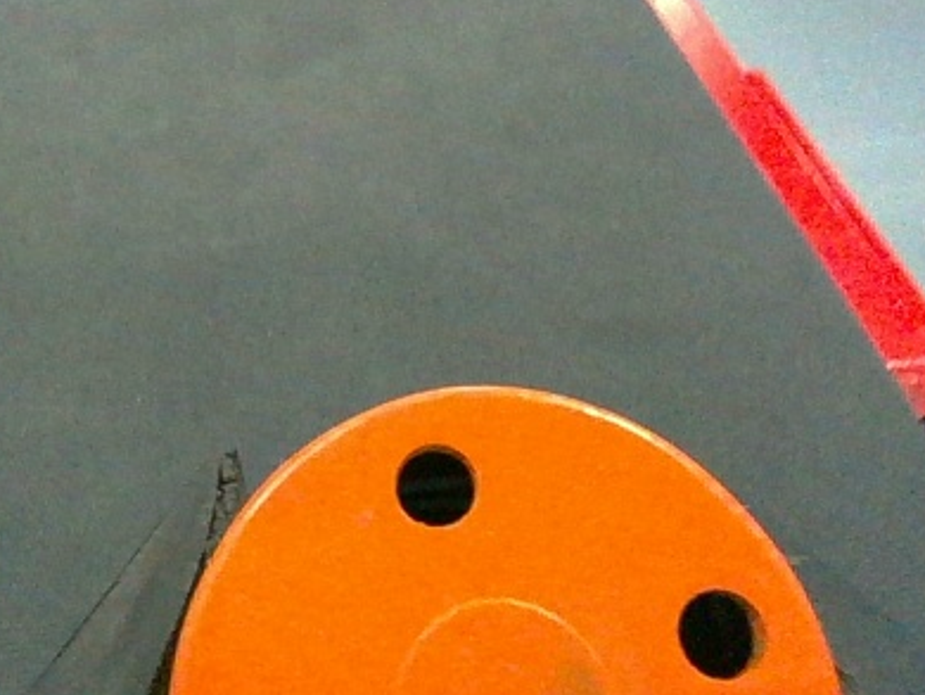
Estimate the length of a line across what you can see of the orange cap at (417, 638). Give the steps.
Actual size ~ 4.6 cm
Opposite edges: (181, 638), (821, 638)
Size in pixels = 821 - 181 = 640 px
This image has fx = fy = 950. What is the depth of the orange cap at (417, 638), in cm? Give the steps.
Distance from the camera = focal length * actual size / size in pixels = 950 * 4.6 / 640 = 6.8 cm
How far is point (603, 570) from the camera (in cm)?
6.8
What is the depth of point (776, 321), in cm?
36.7
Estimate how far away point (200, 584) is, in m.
0.070
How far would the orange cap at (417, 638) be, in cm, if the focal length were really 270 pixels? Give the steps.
Distance from the camera = focal length * actual size / size in pixels = 270 * 4.6 / 640 = 1.9 cm
